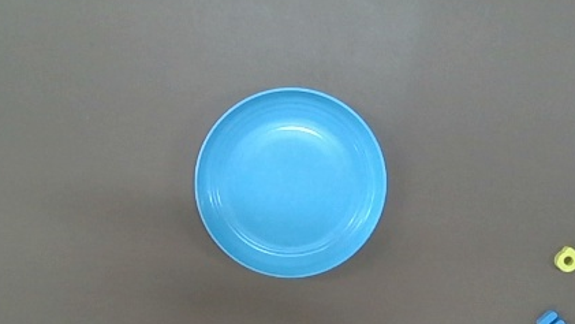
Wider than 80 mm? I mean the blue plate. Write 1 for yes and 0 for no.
1
